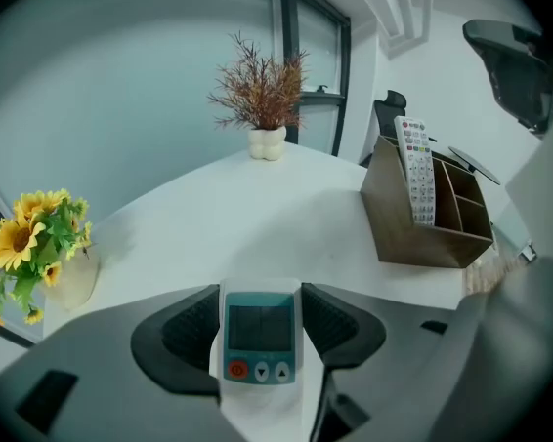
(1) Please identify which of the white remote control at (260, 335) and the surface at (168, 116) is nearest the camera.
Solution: The white remote control at (260, 335).
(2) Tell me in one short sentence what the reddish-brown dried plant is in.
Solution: The reddish-brown plant is in a small white vase.
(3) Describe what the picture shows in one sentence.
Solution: A gripper holds a small white device with a teal face and a dark screen over a white table that has two vases of plants and a brown organizer with a remote control in it.
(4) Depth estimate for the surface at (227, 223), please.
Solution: 22.3 cm.
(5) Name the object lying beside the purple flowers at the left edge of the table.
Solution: The flowers there are yellow, not purple.
